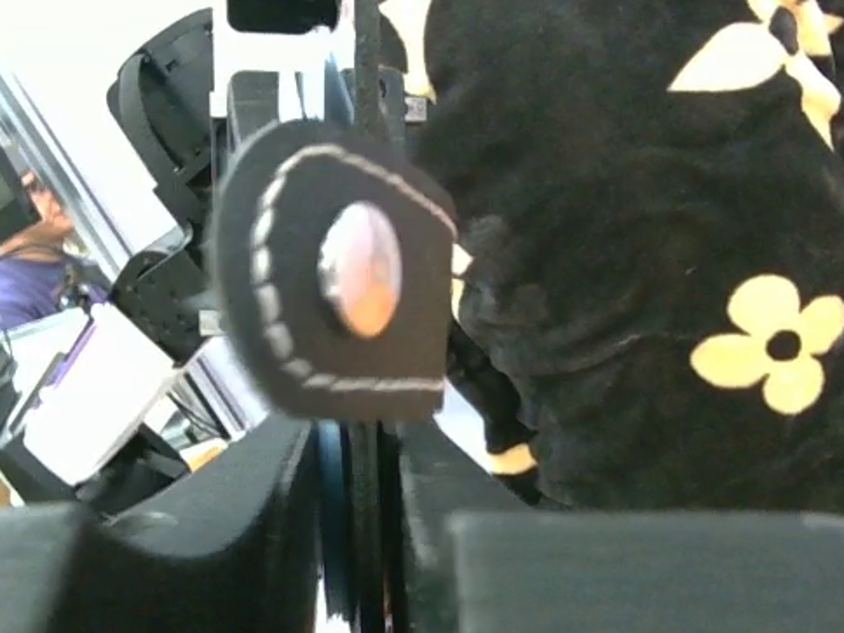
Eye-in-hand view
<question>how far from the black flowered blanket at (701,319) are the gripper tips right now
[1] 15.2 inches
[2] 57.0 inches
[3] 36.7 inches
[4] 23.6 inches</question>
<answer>[1]</answer>
